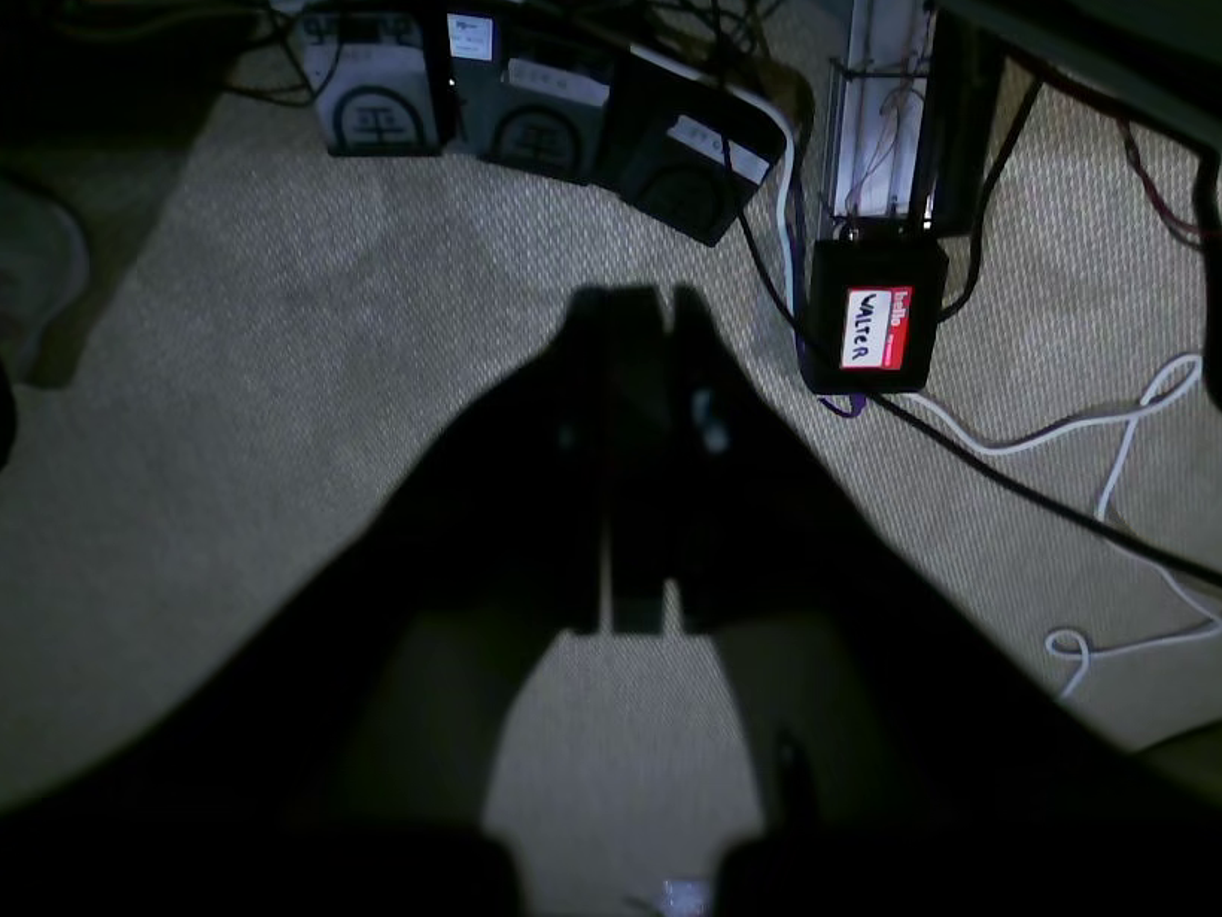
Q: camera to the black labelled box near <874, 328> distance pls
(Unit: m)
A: around 0.623 m
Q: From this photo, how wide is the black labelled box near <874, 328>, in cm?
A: around 9.9 cm
